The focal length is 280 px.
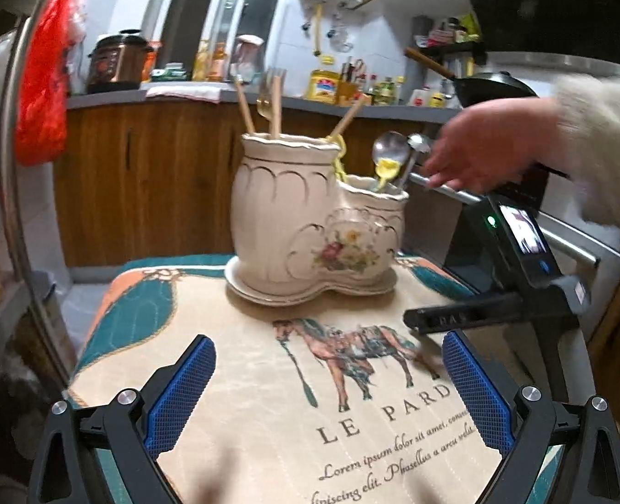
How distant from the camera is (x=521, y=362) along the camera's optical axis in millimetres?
208

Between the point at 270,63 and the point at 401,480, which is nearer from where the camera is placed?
the point at 401,480

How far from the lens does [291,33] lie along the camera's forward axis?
1.28 meters

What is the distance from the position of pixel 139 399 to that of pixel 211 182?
104.3 cm

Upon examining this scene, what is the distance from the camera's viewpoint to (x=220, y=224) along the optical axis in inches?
43.07

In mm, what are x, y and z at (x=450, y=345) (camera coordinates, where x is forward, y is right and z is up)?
(99, 56, -37)

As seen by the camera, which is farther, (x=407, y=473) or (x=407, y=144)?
(x=407, y=144)

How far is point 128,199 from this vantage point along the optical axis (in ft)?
2.99

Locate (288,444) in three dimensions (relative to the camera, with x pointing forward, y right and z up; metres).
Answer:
(0.139, -0.015, -0.113)

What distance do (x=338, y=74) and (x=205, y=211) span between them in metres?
1.00

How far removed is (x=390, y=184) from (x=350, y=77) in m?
1.36

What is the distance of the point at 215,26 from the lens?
4.029 ft

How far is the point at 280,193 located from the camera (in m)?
0.20

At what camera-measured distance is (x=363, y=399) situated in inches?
6.95

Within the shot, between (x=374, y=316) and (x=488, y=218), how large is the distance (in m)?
0.14

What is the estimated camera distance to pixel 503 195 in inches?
17.96

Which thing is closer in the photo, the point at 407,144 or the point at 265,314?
the point at 265,314

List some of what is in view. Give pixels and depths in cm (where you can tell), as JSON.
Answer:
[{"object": "red bag", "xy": [45, 68]}, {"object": "quilted mat", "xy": [284, 436], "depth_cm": 14.3}, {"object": "cream ceramic double utensil holder", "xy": [312, 220], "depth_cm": 21.8}, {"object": "black wok", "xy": [491, 84], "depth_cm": 58.4}]
